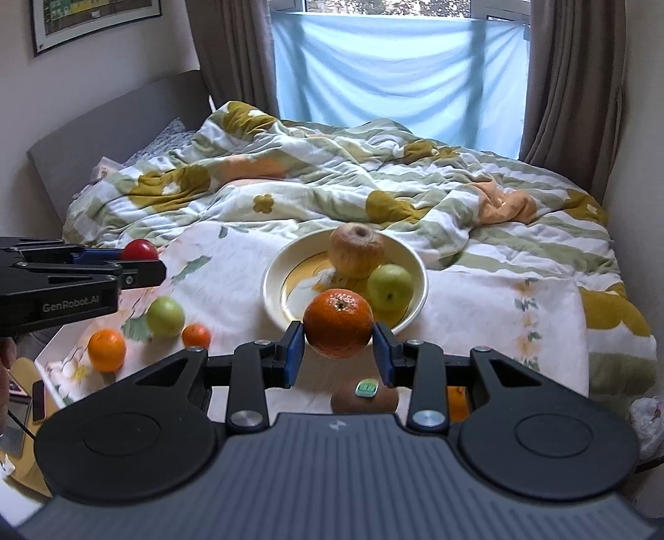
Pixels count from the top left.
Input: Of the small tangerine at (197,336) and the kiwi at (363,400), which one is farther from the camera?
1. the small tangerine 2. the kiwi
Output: 1
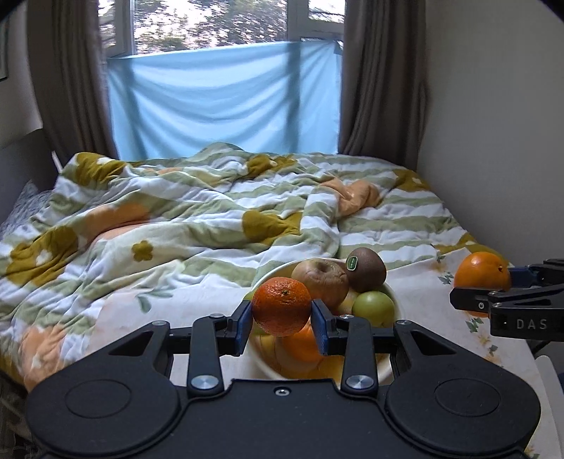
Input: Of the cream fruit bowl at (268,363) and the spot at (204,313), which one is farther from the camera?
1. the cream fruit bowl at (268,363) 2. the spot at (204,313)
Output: 2
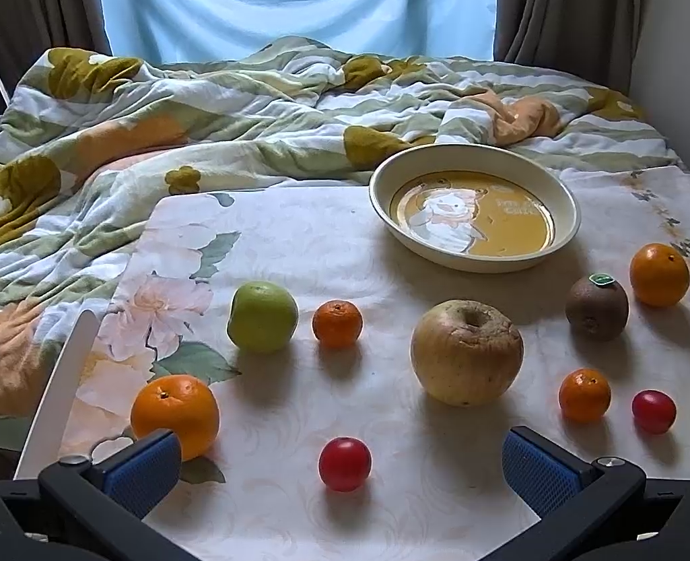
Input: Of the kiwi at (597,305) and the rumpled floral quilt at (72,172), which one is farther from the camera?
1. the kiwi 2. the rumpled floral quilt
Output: 2
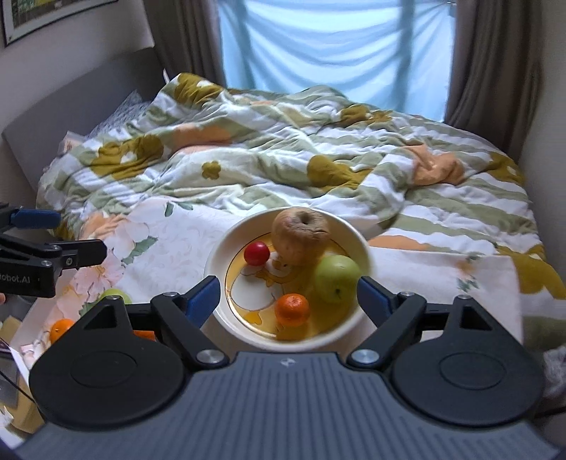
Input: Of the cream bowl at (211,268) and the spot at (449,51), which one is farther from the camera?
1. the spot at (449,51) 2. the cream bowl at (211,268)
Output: 1
